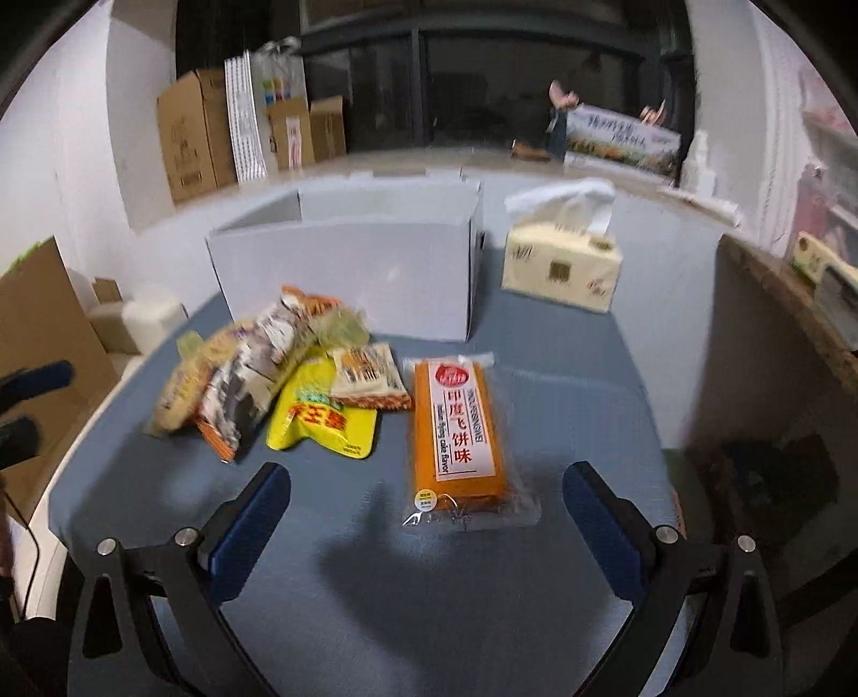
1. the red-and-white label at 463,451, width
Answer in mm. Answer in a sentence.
A gripper closing on the red-and-white label at 463,451 needs an opening of about 36 millimeters.
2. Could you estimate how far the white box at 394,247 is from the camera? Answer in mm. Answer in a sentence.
Along the camera's viewing axis, the white box at 394,247 is 258 millimeters out.
